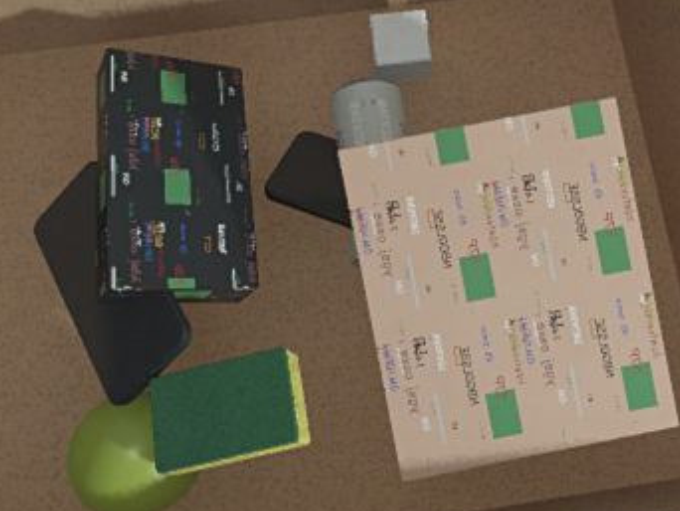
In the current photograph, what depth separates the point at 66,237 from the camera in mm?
527

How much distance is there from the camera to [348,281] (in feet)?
1.858

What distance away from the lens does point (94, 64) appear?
0.606 metres

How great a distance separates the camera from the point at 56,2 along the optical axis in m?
0.542

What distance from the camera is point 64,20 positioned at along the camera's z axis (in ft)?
1.863

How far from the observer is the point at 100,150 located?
1.663ft

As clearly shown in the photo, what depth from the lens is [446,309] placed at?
1.483 ft
